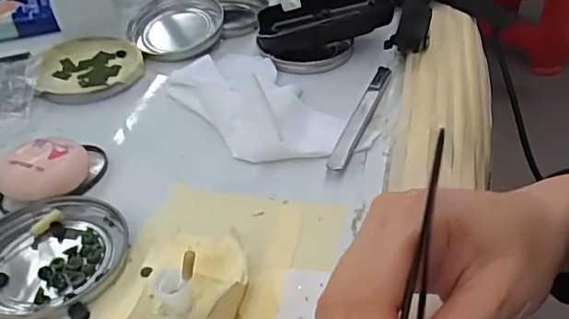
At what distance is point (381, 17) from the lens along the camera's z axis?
16.97 inches

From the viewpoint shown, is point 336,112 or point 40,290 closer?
point 40,290

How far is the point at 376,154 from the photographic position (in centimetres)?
35.6

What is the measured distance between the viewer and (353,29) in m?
0.441

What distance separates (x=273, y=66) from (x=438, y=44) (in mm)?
138

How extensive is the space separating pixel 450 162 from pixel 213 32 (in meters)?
0.243

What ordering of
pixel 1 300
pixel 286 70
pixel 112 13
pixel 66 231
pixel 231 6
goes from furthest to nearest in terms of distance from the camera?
pixel 231 6 > pixel 112 13 > pixel 286 70 > pixel 66 231 > pixel 1 300

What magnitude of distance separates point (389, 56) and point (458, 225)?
0.281 metres

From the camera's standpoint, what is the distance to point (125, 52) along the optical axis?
46.3cm

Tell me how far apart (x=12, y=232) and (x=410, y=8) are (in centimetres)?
33.7

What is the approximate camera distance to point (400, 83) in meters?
0.416

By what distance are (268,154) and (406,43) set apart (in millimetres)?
161

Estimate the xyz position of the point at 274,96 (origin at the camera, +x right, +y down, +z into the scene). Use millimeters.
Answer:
(-4, -45, 393)

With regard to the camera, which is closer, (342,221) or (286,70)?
(342,221)

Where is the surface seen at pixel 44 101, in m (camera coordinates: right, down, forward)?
(-0.166, -0.040, 0.418)

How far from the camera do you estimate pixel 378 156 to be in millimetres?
354

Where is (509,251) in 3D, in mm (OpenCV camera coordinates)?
(85, 35, 193)

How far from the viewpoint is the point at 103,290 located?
0.288 metres

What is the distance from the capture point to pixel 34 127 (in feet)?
1.304

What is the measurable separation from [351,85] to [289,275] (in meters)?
0.183

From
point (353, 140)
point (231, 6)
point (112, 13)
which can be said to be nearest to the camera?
point (353, 140)

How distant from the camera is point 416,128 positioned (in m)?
0.363
